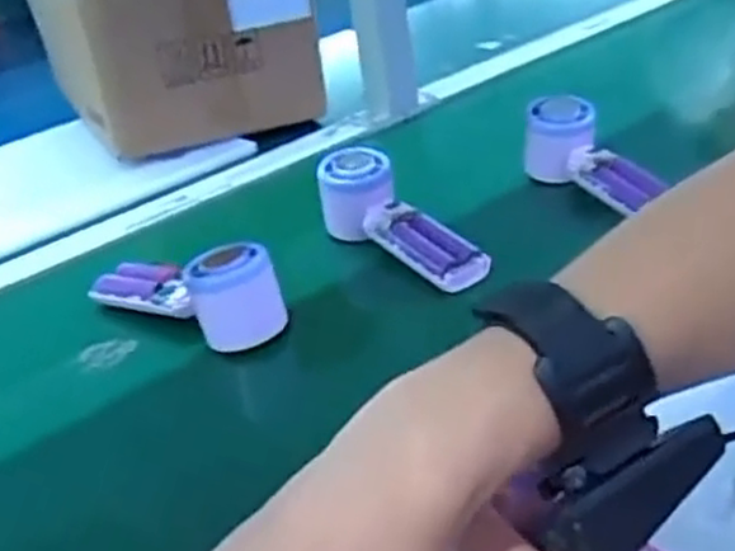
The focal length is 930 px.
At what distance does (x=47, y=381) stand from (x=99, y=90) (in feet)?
1.083

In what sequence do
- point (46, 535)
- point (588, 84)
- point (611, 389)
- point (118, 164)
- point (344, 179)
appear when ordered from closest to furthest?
1. point (611, 389)
2. point (46, 535)
3. point (344, 179)
4. point (118, 164)
5. point (588, 84)

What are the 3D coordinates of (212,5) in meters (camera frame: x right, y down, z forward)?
(-0.142, -0.248, 0.856)

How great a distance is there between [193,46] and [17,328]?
0.319m

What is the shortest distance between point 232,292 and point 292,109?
1.242 feet

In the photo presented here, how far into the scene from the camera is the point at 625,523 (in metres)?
0.301

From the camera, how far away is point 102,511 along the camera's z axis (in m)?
0.547

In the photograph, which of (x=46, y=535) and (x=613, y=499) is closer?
(x=613, y=499)

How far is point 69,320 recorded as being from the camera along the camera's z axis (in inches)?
27.06

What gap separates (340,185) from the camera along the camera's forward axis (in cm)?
70.0

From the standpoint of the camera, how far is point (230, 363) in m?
0.611

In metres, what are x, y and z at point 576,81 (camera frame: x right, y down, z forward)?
(0.261, -0.241, 1.150)

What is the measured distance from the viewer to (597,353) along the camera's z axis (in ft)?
0.934

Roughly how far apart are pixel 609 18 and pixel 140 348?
0.770 meters

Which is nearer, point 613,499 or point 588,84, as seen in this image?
point 613,499

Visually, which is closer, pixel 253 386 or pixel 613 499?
pixel 613 499

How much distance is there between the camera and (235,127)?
0.903m

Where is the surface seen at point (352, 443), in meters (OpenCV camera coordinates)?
(-0.005, 0.053, 0.290)

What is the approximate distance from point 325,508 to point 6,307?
515 millimetres

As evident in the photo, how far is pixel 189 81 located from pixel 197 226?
5.74 inches

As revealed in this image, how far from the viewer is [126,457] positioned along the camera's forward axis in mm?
562

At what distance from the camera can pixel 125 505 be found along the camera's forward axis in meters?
0.555

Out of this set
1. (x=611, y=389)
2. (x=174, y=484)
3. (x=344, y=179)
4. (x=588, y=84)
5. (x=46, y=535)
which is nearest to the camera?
(x=611, y=389)
